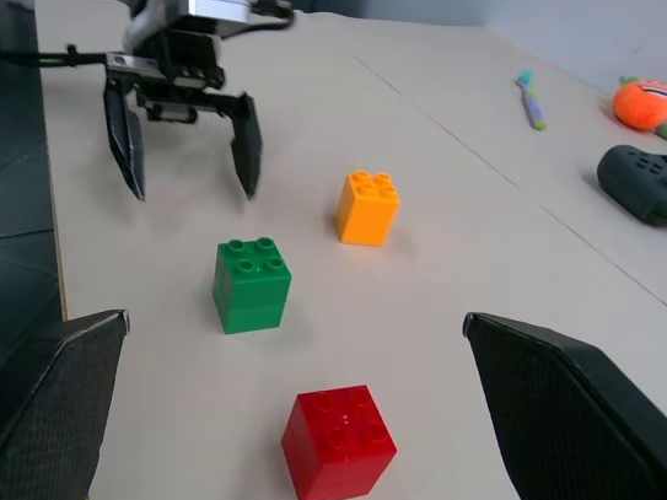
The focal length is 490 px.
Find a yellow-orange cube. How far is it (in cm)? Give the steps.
Position in the image: (366, 205)
Edge pixels: (362, 245), (373, 174)
Apparent size = √((373 − 362)² + (245 − 174)²) = 72 px
True size ≈ 4.8 cm
Depth = focal length × true size ÷ apparent size = 490 × 4.8 ÷ 72 = 32.7 cm
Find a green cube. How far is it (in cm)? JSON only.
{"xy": [251, 281], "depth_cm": 23.7}
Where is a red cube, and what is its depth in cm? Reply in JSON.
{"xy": [338, 444], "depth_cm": 17.7}
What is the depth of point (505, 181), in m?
0.447
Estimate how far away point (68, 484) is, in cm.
7.1
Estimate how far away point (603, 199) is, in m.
0.456
